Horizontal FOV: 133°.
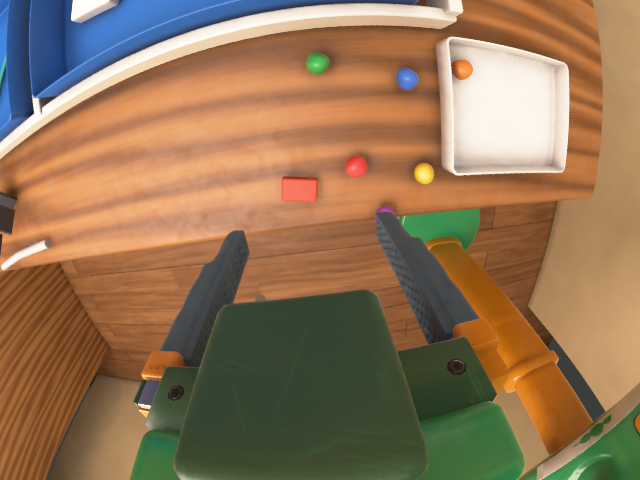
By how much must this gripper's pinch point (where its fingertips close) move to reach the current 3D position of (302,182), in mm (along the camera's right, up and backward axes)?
(-15, 65, -156)

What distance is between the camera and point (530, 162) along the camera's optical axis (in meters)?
0.32

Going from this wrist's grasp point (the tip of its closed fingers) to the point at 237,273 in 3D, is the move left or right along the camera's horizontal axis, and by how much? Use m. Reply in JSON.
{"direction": "left", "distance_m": 0.038}

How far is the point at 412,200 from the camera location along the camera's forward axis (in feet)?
1.16

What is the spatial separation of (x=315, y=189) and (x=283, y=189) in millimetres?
39

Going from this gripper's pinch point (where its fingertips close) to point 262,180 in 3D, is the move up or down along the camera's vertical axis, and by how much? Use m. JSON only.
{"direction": "up", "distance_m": 0.070}

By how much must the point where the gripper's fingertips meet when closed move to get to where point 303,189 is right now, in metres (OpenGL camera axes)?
(-0.014, 0.057, -0.160)

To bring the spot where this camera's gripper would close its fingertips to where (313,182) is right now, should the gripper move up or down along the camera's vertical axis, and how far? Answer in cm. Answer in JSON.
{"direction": "up", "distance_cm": 6.5}

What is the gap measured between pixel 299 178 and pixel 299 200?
28 millimetres

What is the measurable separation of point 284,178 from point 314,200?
0.05m

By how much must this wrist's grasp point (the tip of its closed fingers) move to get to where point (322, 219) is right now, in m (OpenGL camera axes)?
(0.009, 0.023, -0.192)

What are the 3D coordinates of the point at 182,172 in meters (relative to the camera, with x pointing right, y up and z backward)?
(-0.179, 0.088, -0.321)

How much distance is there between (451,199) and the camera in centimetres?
35.3

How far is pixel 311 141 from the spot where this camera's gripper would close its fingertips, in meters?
0.18

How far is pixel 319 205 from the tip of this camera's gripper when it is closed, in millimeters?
187

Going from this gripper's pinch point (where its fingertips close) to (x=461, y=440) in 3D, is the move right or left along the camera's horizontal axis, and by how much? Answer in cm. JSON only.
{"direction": "right", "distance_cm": 3.2}

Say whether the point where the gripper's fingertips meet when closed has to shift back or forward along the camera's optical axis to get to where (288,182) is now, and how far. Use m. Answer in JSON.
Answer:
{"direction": "forward", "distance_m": 0.155}

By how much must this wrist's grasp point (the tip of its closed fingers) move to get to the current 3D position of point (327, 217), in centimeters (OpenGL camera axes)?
(1.5, 2.5, -19.1)

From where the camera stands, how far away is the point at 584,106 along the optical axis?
276 mm

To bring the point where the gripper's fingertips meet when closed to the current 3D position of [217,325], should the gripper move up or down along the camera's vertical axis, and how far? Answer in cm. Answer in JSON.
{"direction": "down", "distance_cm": 2.0}
